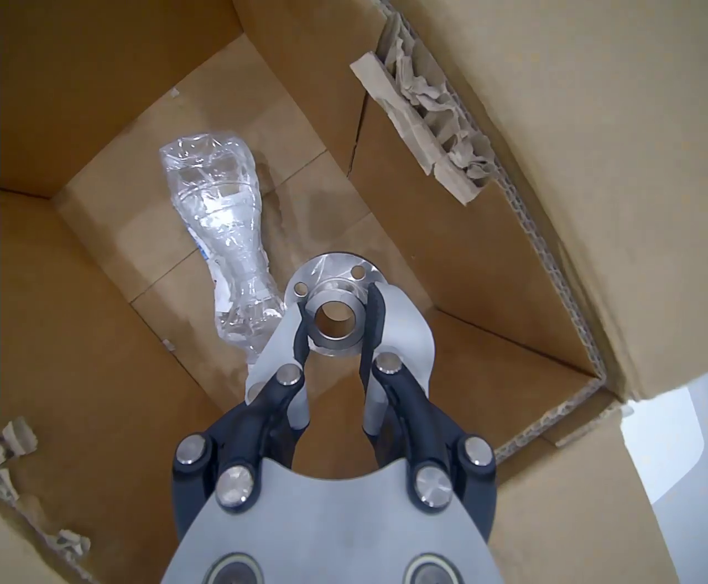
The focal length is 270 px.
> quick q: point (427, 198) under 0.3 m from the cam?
Yes.
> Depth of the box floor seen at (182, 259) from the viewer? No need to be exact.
About 0.22 m.
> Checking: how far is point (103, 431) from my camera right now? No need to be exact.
I'd say 0.15 m.
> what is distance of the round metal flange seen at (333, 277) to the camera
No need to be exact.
Maybe 0.12 m.
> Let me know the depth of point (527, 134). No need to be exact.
0.07 m, roughly.
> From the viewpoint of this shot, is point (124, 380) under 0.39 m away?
Yes.
